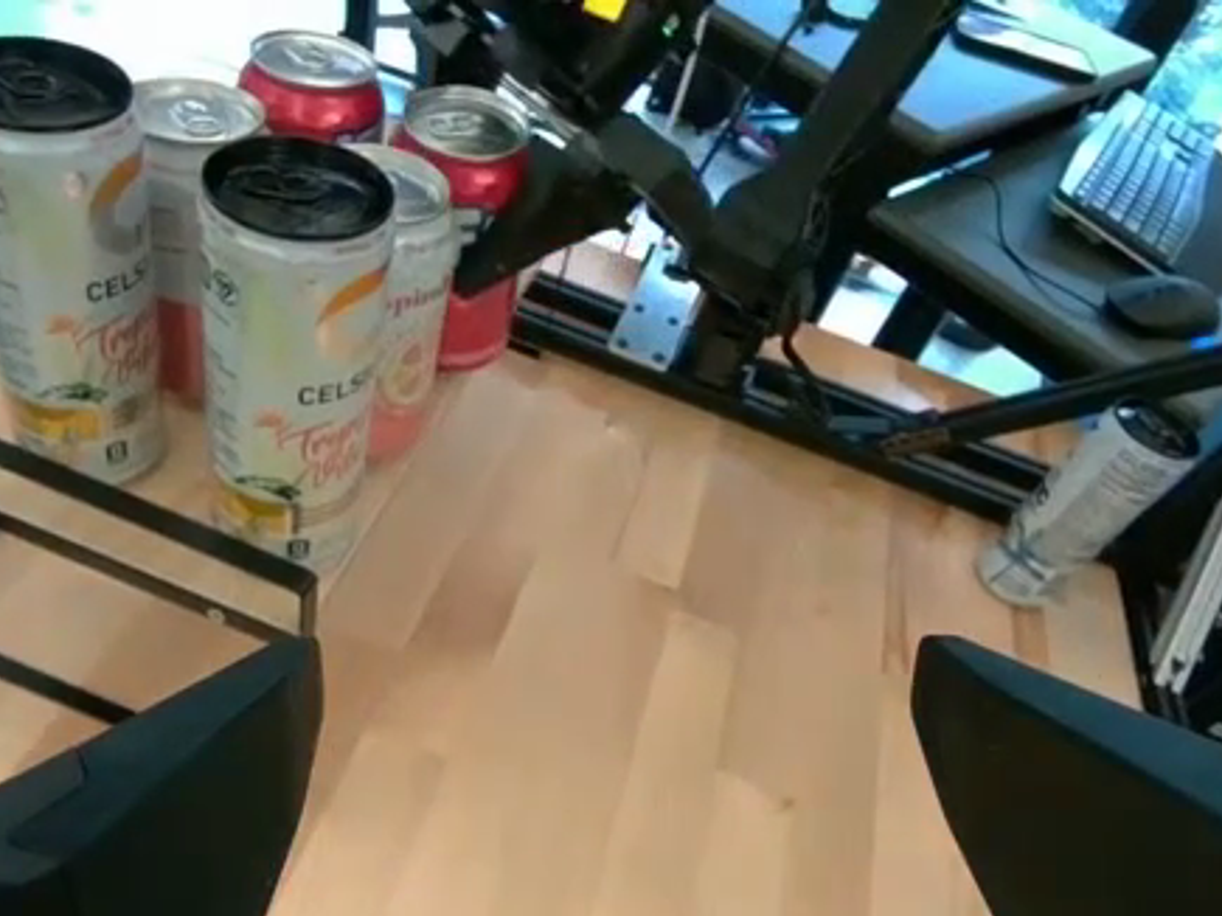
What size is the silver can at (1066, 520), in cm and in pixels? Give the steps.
Real size ~ 15.9 cm
Edges: (995, 593), (1169, 418)
Apparent size = sqrt((1169 - 995)**2 + (593 - 418)**2) = 247 px
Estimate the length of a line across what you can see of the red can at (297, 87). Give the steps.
Real size ~ 5.5 cm
Edges: (240, 87), (377, 87)
Apparent size = 377 - 240 = 137 px
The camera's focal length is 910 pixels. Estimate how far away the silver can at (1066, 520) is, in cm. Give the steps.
Depth = focal length * real size / apparent size = 910 * 15.9 / 247 = 58.6 cm
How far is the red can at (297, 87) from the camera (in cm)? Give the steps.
Depth = focal length * real size / apparent size = 910 * 5.5 / 137 = 36.5 cm
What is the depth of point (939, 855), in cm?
50.6
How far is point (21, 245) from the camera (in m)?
0.275
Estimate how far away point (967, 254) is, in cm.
85.1
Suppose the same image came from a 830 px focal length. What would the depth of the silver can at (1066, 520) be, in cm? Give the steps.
Depth = focal length * real size / apparent size = 830 * 15.9 / 247 = 53.4 cm
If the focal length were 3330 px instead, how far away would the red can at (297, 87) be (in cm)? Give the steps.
Depth = focal length * real size / apparent size = 3330 * 5.5 / 137 = 133.7 cm
